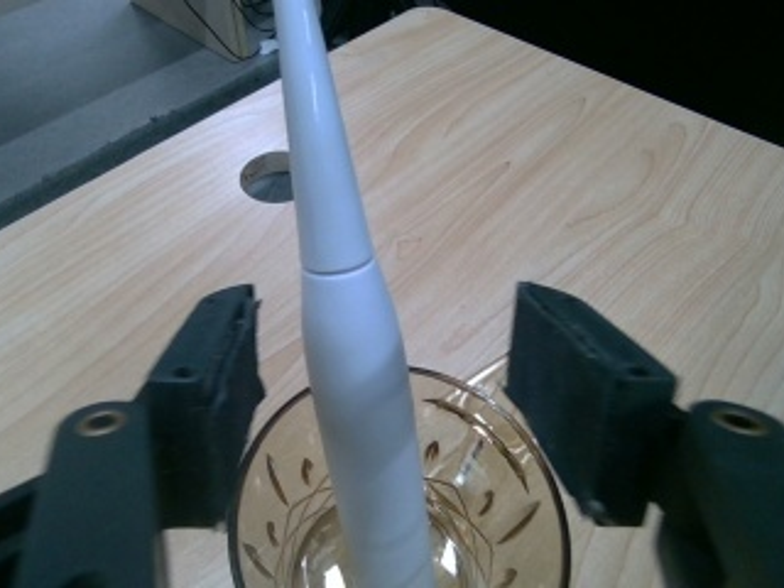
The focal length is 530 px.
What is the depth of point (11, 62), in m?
1.55
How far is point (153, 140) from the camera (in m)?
1.31
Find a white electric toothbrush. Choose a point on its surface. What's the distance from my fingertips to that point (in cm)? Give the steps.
Where the fingertips would meet: pixel (376, 329), depth: about 11.4 cm
White electric toothbrush: pixel (351, 324), depth: about 11.0 cm
Forward = object depth - fingertip depth = 11.0 - 11.4 = -0.4 cm
Right of the fingertips: about -0.5 cm
Down from the fingertips: about -0.1 cm
Total distance = sqrt(forward^2 + right^2 + down^2) = sqrt((-0.4)^2 + (-0.5)^2 + (-0.1)^2) = 0.6 cm
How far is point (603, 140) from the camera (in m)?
0.35
